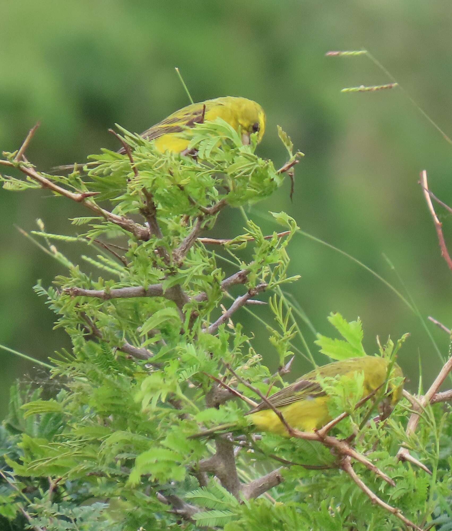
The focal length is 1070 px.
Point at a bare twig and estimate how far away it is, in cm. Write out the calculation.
Location: (122, 292)
Edges: (64, 292), (172, 292)
Size in the image = 172 - 64 = 108 px
Physical size ≈ 5.4 cm
Distance = focal length × physical size / size in the image = 1070 × 5.4 / 108 = 53.5 cm
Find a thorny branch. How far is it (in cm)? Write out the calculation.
Location: (243, 239)
Edges: (199, 241), (289, 233)
Size in the image = √((289 - 199)² + (241 - 233)²) = 90 px
Physical size ≈ 5.2 cm
Distance = focal length × physical size / size in the image = 1070 × 5.2 / 90 = 61.8 cm
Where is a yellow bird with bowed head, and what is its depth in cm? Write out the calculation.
Location: (314, 398)
Edges: (190, 437), (399, 367)
Size in the image = √((399 - 190)² + (437 - 367)²) = 220 px
Physical size ≈ 12.4 cm
Distance = focal length × physical size / size in the image = 1070 × 12.4 / 220 = 60.3 cm
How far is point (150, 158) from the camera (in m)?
0.52
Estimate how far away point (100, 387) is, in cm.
55.3
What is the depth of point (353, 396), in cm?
53.0
